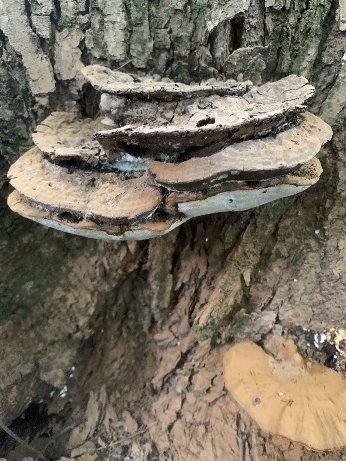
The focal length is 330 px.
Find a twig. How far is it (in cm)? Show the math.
Position in the image: (126, 439)
Edge pixels: (99, 449), (153, 425)
Apparent size = √((153 − 99)² + (449 − 425)²) = 59 px
Physical size ≈ 5.6 cm
Depth = focal length × physical size / apparent size = 330 × 5.6 / 59 = 31.3 cm
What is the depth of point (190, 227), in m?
0.30
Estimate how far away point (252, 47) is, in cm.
22.4
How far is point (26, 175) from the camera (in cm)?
18.9
